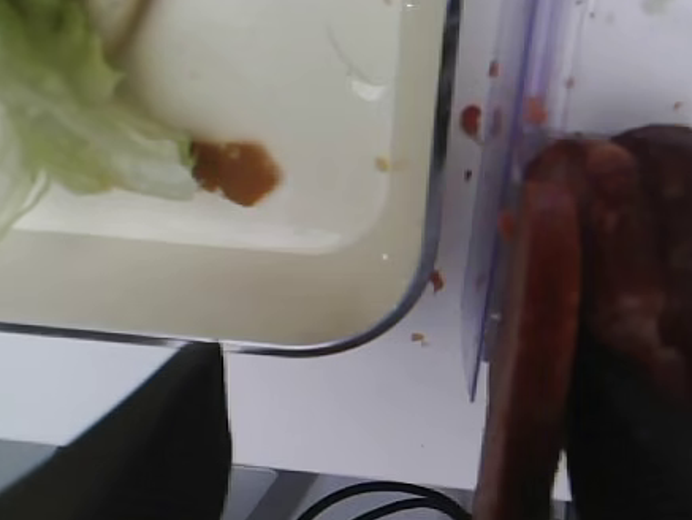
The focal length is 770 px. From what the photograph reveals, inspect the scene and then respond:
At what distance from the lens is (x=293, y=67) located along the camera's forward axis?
15.7cm

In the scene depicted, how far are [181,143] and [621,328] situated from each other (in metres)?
0.091

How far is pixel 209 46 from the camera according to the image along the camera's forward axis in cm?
15.6

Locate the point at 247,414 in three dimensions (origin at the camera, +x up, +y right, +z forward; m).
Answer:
(-0.041, -0.026, 0.212)

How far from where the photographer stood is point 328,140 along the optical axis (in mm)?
164

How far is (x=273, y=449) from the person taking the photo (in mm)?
218

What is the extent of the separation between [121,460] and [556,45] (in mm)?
110

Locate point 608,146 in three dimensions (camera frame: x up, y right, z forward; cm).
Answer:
(1.9, 4.5, 12.8)

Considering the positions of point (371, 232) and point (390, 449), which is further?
point (390, 449)

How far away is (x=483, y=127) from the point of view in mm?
161

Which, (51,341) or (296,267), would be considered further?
(51,341)

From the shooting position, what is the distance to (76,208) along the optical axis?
0.594 ft

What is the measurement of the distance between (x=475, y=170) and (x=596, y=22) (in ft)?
0.130

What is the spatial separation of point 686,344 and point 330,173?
8.3cm

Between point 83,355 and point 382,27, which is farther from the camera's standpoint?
point 83,355

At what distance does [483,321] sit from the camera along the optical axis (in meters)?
0.179

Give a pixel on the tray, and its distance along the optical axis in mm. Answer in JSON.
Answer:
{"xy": [333, 40], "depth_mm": 153}

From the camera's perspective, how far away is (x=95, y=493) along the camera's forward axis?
0.082 metres
